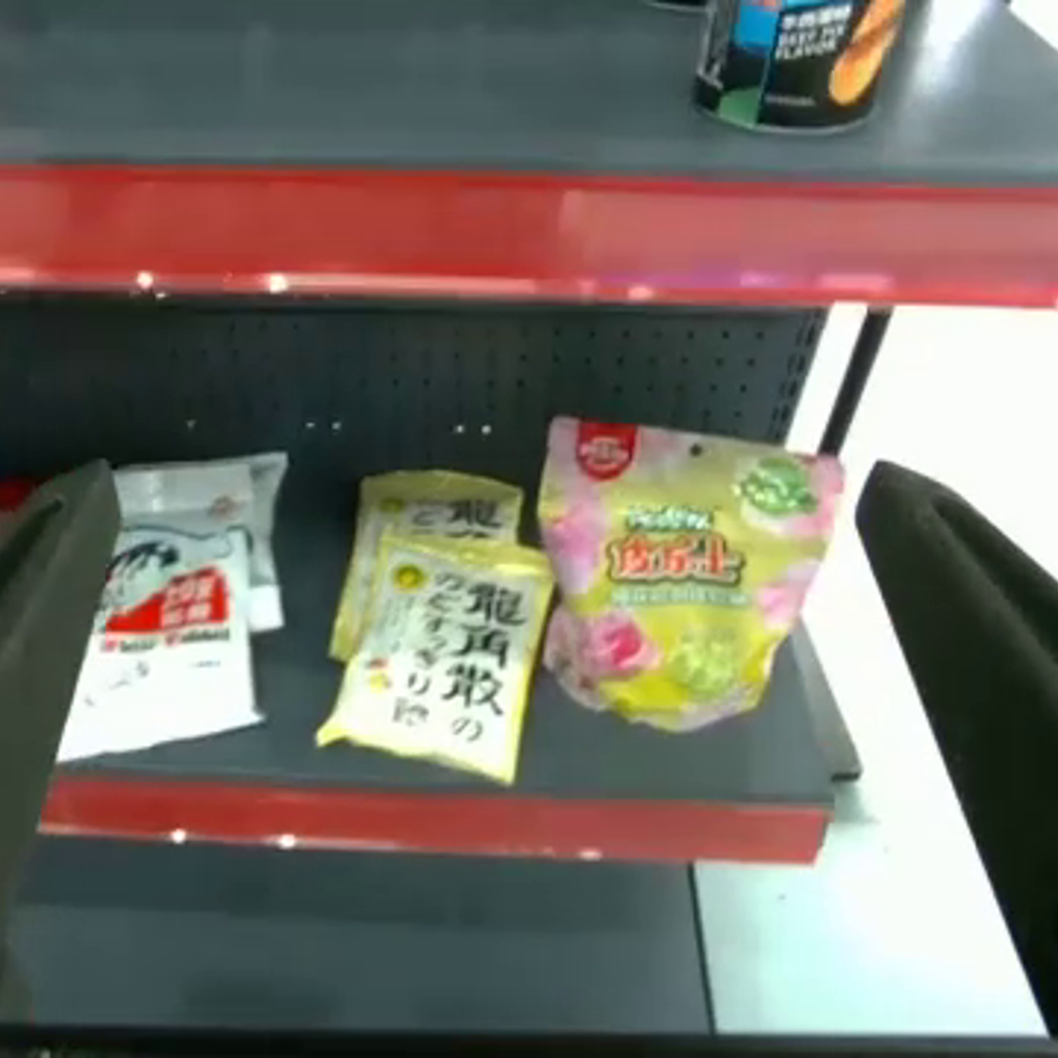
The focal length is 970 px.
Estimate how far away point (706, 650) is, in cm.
61.8
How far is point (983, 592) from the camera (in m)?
0.097
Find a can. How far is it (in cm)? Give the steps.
Position in the image: (794, 57)
Endpoints: (700, 64), (883, 64)
Size in the image = 883 - 700 = 183 px
Real size ≈ 5.9 cm
Distance from the camera = focal length * real size / size in the image = 970 * 5.9 / 183 = 31.3 cm
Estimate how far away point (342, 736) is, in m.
0.643
